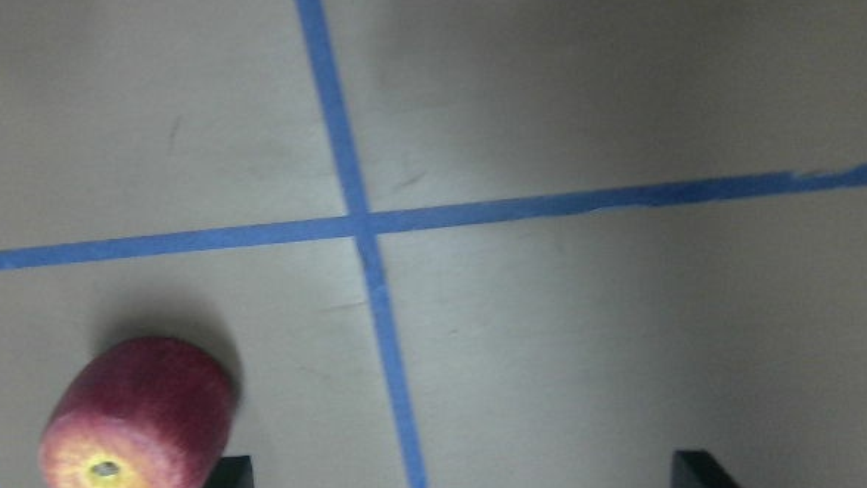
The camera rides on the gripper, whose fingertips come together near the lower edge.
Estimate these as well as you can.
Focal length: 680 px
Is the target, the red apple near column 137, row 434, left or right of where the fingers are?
Left, judging by the image.
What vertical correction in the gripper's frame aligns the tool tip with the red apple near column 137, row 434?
It's 49 mm down in the gripper's frame.
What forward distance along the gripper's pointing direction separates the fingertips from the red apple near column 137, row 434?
About 129 mm.
